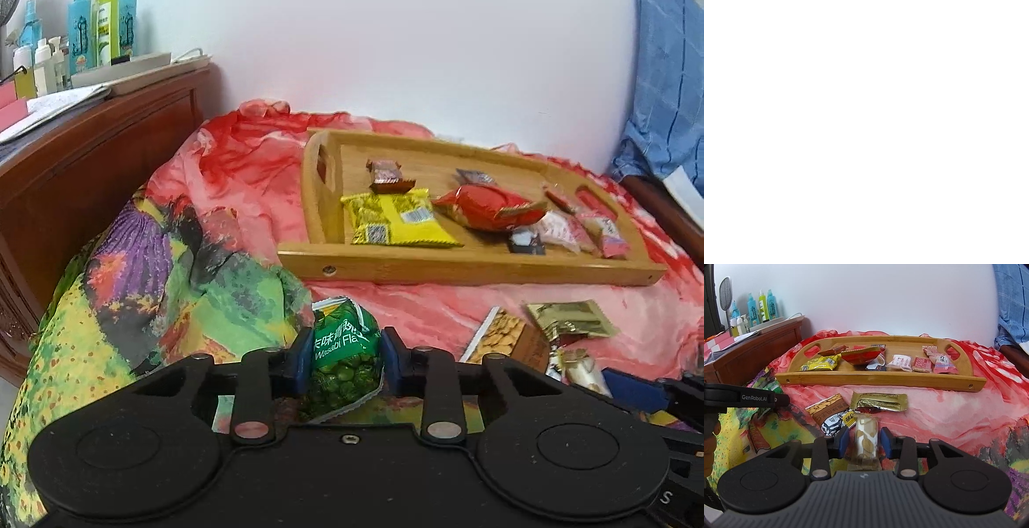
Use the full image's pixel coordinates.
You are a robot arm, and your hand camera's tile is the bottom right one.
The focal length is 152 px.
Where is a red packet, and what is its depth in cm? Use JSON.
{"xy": [860, 355], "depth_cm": 24.6}
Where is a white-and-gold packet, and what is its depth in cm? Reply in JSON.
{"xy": [866, 442], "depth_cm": 13.1}
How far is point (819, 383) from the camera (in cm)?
25.4
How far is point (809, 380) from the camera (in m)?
0.254
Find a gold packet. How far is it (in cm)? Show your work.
Position in the image: (878, 402)
Edges: (850, 402), (907, 404)
Size in pixels = √((907 − 850)² + (404 − 402)²) = 57 px
Real size ≈ 7.7 cm
Distance = focal length × real size / size in pixels = 152 × 7.7 / 57 = 20.5 cm
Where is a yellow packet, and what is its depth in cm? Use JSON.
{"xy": [821, 364], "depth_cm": 27.0}
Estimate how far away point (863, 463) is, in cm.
11.7
